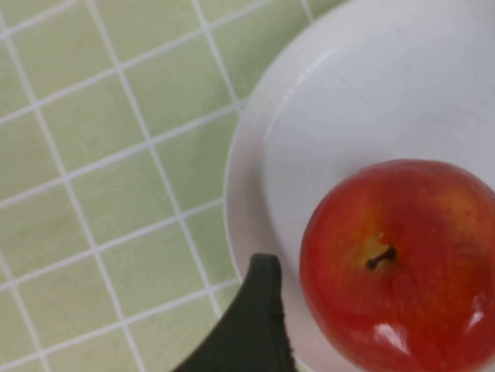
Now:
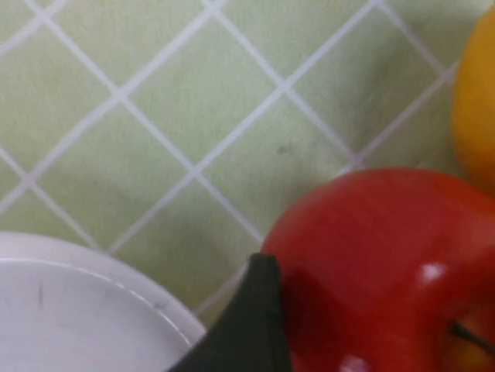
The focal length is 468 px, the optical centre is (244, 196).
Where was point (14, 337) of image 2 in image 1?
[461, 110]
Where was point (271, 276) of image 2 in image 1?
on the gripper
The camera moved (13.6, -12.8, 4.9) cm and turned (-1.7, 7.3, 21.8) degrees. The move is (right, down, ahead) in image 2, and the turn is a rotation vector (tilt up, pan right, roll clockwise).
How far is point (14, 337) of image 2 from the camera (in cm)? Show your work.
Same point in image 1: (461, 110)
Lens distortion: small
With the camera's turn undone = (461, 110) rotated by (1.7, -7.3, -21.8) degrees = (348, 39)
Shift in x = 348 - 14 = 334 px
Pixels from centre = 348 - 244 = 104 px
Depth = (focal length * move right - pixels from centre * move ahead) / shift = (468 * 13.6 - 104 * 4.9) / 334 = (6364.8 - 509.6) / 334 = 5855.2 / 334 = 17.5 cm
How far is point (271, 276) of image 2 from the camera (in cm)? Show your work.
Same point in image 1: it moves with the camera, so can't triangulate
Depth by eye ≈ 9.8 cm
